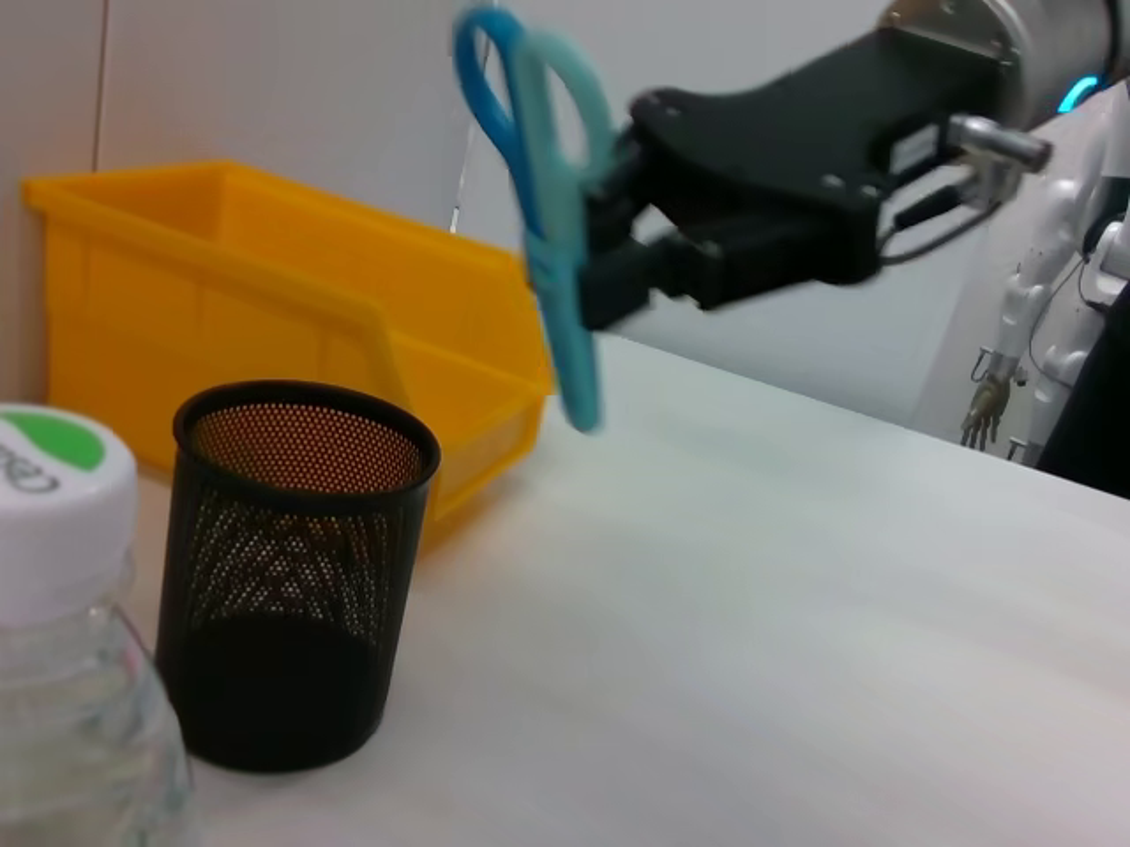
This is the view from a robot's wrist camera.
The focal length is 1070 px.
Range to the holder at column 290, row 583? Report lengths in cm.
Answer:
approx. 32.4 centimeters
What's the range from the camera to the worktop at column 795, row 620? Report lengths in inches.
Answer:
approx. 20.3 inches
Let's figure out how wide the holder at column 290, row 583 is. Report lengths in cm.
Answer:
approx. 7.5 centimeters
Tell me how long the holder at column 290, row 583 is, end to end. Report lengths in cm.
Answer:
approx. 12.9 centimeters
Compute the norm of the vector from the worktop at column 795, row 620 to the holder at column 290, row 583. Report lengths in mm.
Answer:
approx. 278 millimeters
